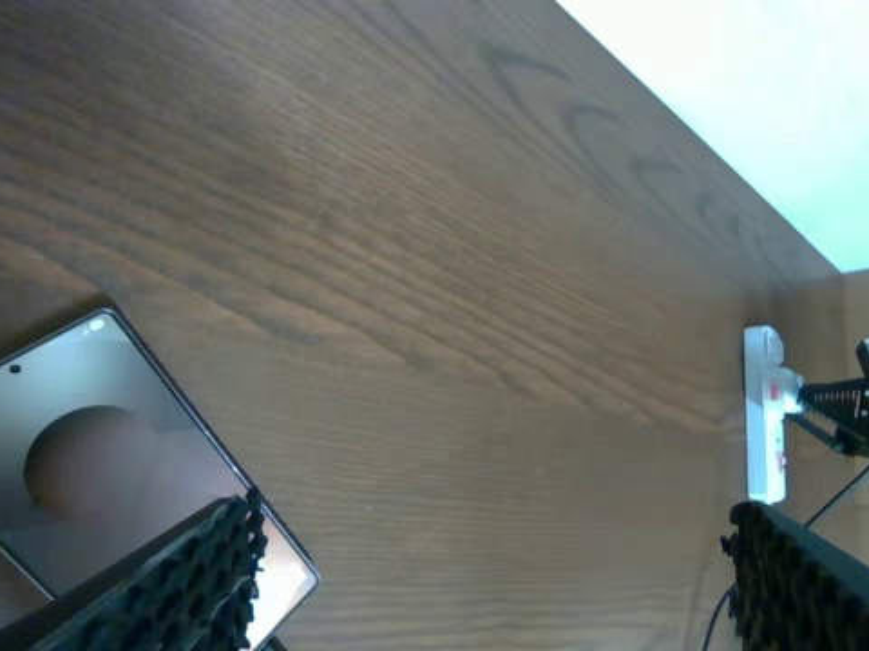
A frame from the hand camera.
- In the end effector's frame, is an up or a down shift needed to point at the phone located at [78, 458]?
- down
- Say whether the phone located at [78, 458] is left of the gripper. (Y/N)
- Y
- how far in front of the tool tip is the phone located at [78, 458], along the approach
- 110 mm
